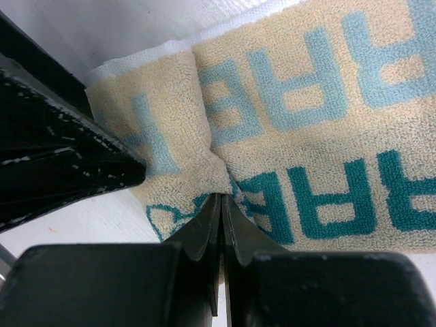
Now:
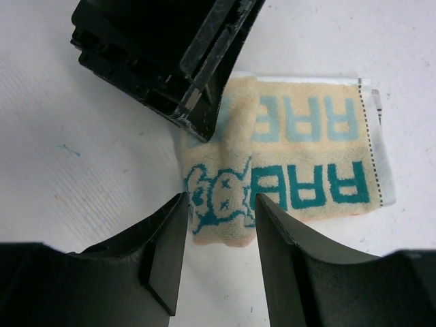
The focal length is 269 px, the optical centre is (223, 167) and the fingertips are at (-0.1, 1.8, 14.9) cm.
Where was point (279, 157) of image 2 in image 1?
[268, 159]
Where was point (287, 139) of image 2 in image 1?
[275, 128]
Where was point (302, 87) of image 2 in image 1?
[288, 17]
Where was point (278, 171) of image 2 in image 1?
[270, 182]
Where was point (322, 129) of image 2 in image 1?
[348, 90]
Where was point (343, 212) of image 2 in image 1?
[414, 247]
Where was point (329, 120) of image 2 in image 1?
[363, 65]
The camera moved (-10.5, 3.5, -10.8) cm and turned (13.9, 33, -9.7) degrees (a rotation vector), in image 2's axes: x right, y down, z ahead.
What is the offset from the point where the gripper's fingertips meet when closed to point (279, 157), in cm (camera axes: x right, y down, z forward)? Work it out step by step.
Match in image 1: (268, 159)
Lens distortion: small
Without the rotation = (268, 159) rotated by (-13.9, -33, 9.7) degrees = (100, 223)
Parallax in x = 100 - 279 = -179 px
Pixels from centre = 100 - 223 = -123 px
Depth = (focal length · move right - pixels from centre · move ahead) / parallax = (269 · (-10.5) - (-123) · (-10.8)) / (-179) = (-2824.5 - 1328.4) / (-179) = -4152.9 / (-179) = 23.2 cm
Right of the camera = (x - centre x) · depth / focal length = (279 - 223) · 23.2 / 269 = 4.8 cm
Down from the camera = (y - centre y) · depth / focal length = (157 - 167) · 23.2 / 269 = -0.9 cm
Offset = (right, down, depth) - fingertips = (4.8, -0.9, 23.2) - (-0.1, 1.8, 14.9) = (4.9, -2.7, 8.3) cm
Would closing now pinch that exact spot? no
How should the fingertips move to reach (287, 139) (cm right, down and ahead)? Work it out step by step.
Match in image 1: (275, 128)
Lens distortion: small
Without the rotation = (275, 128) rotated by (-13.9, -33, 9.7) degrees = (114, 191)
Parallax in x = 114 - 287 = -173 px
Pixels from centre = 114 - 223 = -109 px
Depth = (focal length · move right - pixels from centre · move ahead) / parallax = (269 · (-10.5) - (-109) · (-10.8)) / (-173) = (-2824.5 - 1177.2) / (-173) = -4001.7 / (-173) = 23.1 cm
Right of the camera = (x - centre x) · depth / focal length = (287 - 223) · 23.1 / 269 = 5.5 cm
Down from the camera = (y - centre y) · depth / focal length = (139 - 167) · 23.1 / 269 = -2.4 cm
Offset = (right, down, depth) - fingertips = (5.5, -2.4, 23.1) - (-0.1, 1.8, 14.9) = (5.6, -4.2, 8.2) cm
Would closing now pinch that exact spot? no
